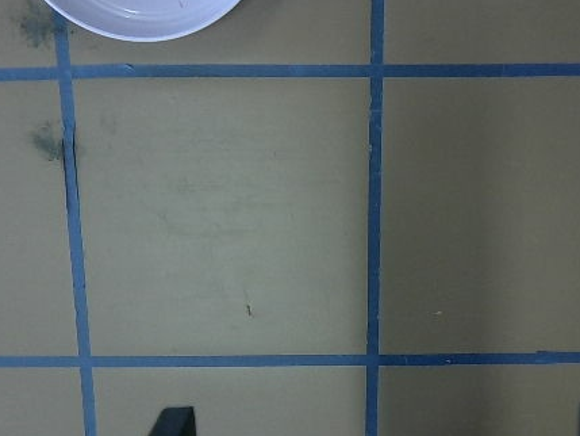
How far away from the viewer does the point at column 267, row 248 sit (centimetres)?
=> 51.6 cm
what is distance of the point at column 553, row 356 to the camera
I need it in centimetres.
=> 52.2 cm
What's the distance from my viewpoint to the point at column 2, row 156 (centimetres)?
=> 51.3 cm
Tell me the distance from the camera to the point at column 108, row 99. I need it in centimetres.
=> 49.7 cm
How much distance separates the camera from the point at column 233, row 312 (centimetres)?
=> 53.1 cm
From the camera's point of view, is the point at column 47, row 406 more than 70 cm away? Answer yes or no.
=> no
